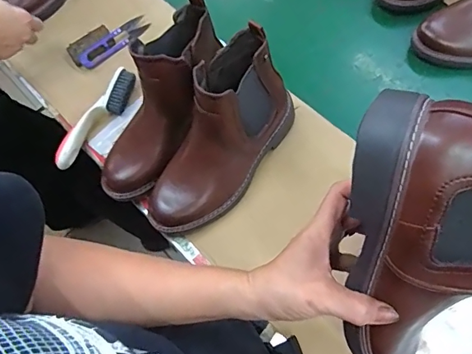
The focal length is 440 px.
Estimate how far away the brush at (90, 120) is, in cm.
61.9
